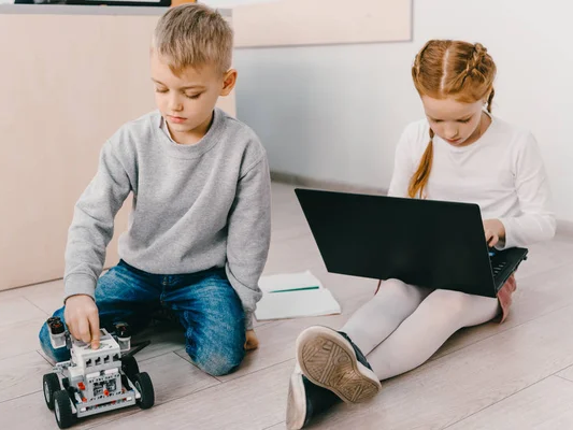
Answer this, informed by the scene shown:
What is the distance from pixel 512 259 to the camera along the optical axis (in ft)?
4.34

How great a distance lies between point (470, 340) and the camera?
52.9 inches

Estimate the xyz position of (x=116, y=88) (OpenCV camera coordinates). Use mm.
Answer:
(-433, -322, 1808)

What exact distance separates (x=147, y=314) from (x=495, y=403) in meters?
0.66

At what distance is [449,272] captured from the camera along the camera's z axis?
4.01 ft

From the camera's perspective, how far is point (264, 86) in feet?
9.86

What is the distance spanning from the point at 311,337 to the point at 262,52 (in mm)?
2126

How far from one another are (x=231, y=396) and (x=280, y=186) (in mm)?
1830

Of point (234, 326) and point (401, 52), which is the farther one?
point (401, 52)

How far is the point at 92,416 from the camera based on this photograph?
1.09 metres

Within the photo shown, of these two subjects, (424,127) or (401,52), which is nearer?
(424,127)

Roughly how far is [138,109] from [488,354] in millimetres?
1076

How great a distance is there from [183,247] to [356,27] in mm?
1462

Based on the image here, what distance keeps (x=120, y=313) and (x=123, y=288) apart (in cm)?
5

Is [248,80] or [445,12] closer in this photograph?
[445,12]

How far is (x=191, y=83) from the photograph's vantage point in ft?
3.77

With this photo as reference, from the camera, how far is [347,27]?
2.51m

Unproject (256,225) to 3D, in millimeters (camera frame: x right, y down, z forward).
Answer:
(-54, 18, 1282)

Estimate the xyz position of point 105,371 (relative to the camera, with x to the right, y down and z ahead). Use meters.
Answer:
(-0.27, 0.23, 1.05)

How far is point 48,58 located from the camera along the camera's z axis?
1698 millimetres

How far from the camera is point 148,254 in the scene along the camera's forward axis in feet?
4.25

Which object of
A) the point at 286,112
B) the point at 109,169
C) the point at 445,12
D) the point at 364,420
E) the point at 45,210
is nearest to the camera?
the point at 364,420

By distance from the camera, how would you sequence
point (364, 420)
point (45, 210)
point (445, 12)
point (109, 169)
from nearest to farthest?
point (364, 420)
point (109, 169)
point (45, 210)
point (445, 12)
